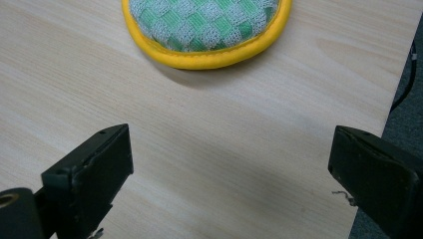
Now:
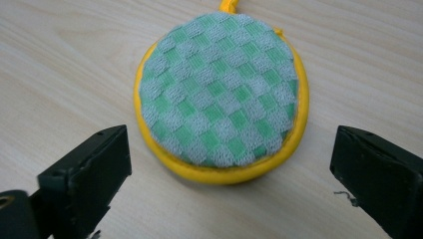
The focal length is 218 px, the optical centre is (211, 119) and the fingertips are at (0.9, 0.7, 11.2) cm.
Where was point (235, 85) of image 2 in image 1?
out of view
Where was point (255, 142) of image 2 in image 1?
[240, 18]
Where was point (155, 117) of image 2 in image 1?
[142, 5]
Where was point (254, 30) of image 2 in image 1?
out of view
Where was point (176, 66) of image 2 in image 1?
out of view
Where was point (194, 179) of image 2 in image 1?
[183, 66]
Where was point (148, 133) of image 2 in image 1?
[136, 28]
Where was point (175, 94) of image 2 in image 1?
out of view
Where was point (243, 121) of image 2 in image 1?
[228, 2]
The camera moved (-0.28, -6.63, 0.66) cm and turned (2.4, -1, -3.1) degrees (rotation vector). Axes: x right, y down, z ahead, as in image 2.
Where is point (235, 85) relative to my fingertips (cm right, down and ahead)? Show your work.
Match in image 1: out of view, so can't triangulate
Depth: about 13.1 cm
Right of the camera = (x - centre x) * depth / focal length = (235 - 211) * 13.1 / 218 = 1.4 cm
Down from the camera = (y - centre y) * depth / focal length = (85 - 119) * 13.1 / 218 = -2.0 cm
From the fingertips = (right, down, depth) - fingertips = (1.4, -2.0, 13.1) - (0.9, 0.7, 11.2) = (0.5, -2.7, 1.9) cm
Between the fingers? no
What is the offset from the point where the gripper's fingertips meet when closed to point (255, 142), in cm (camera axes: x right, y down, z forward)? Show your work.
Match in image 1: (240, 18)
Lens distortion: small
With the camera's turn undone = (240, 18) rotated by (-2.4, 1, 3.1) degrees = (248, 30)
Disparity in y = 30 - 142 = -112 px
Pixels from centre = 30 - 119 = -89 px
Depth = (focal length * move down - pixels from centre * move ahead) / disparity = (218 * (-6.63) - (-89) * 0.66) / (-112) = (-1445.34 - (-58.74)) / (-112) = -1386.6 / (-112) = 12.4 cm
Right of the camera = (x - centre x) * depth / focal length = (255 - 211) * 12.4 / 218 = 2.5 cm
Down from the camera = (y - centre y) * depth / focal length = (142 - 119) * 12.4 / 218 = 1.3 cm
From the fingertips = (right, down, depth) - fingertips = (2.5, 1.3, 12.4) - (0.9, 0.7, 11.2) = (1.6, 0.6, 1.2) cm
Between the fingers? maybe
